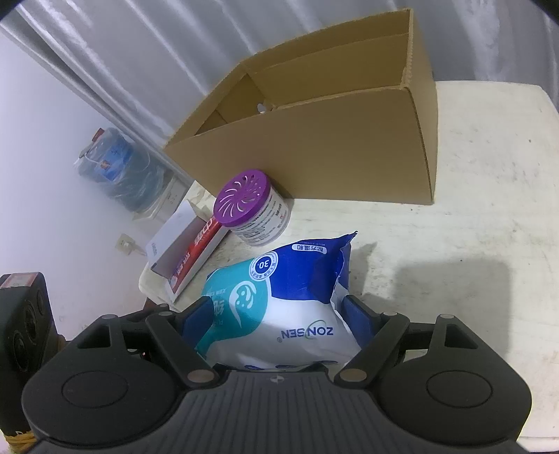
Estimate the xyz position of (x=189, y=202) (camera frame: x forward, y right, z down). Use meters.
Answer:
(0.303, -0.114, -0.039)

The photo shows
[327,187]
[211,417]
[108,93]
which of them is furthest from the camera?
[108,93]

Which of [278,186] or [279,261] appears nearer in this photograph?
[279,261]

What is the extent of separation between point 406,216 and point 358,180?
1.88 inches

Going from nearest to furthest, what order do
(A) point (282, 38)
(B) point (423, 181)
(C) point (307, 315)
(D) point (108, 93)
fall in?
(C) point (307, 315) → (B) point (423, 181) → (A) point (282, 38) → (D) point (108, 93)

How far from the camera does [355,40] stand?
9.98 inches

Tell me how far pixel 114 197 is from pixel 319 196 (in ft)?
2.86

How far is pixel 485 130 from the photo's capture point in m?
0.17

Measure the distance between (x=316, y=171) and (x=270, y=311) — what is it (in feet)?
0.43

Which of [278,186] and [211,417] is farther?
[278,186]

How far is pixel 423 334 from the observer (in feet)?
0.24

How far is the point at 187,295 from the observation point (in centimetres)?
26.1

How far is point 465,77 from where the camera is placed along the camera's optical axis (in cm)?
22.4

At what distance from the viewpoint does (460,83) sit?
0.717 ft

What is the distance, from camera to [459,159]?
176 millimetres

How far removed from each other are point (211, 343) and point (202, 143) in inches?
7.53

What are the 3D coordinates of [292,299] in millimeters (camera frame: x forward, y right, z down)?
(101, 5, 27)

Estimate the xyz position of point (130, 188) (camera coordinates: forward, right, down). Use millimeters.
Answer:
(802, -546, -163)

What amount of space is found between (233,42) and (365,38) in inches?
14.06

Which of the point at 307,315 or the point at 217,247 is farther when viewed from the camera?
the point at 217,247

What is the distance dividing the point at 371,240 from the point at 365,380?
0.15 m

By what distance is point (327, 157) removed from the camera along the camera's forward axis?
0.18 m

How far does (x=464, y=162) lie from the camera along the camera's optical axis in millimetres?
172
